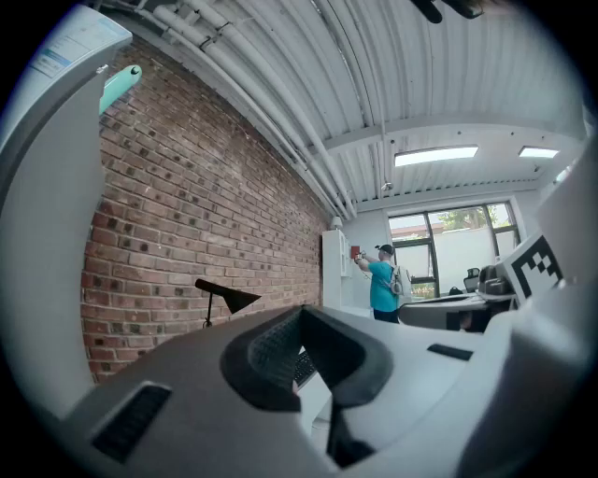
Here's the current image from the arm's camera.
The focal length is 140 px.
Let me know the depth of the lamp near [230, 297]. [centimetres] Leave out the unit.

54.5

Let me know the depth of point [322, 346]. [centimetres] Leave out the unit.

7.9

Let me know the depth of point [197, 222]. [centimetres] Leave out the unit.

64.2

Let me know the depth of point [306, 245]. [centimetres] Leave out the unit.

172.5

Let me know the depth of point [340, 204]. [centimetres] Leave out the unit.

243.1

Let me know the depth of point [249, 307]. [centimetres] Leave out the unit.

87.3

